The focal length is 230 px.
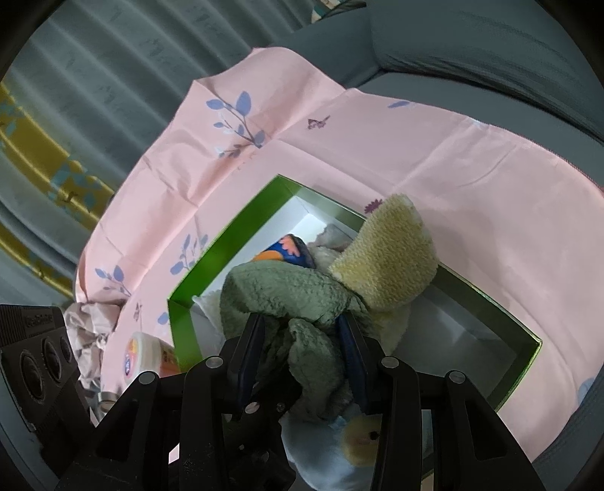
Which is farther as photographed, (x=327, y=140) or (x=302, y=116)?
(x=302, y=116)

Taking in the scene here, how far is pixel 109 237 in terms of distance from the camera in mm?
511

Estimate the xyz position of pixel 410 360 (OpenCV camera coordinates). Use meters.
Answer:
(0.086, 0.079, 0.155)

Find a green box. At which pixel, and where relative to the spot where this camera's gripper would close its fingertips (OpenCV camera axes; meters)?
(211,264), offset (-0.106, -0.030, 0.133)

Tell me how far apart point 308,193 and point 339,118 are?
11.79 inches

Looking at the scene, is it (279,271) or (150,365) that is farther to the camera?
(150,365)

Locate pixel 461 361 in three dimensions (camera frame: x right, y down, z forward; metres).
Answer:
(0.120, 0.077, 0.131)

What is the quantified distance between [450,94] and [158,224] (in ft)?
2.464

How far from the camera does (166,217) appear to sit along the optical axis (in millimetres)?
539

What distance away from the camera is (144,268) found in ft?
1.891

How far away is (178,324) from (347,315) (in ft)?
0.686

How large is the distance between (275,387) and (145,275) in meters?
0.619

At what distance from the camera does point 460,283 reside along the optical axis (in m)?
0.104

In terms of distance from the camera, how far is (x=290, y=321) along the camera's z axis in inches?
4.33

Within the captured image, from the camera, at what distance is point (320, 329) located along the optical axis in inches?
4.37

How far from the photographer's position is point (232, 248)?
0.873 feet

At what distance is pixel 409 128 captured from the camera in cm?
29.8

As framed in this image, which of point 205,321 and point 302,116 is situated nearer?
point 205,321
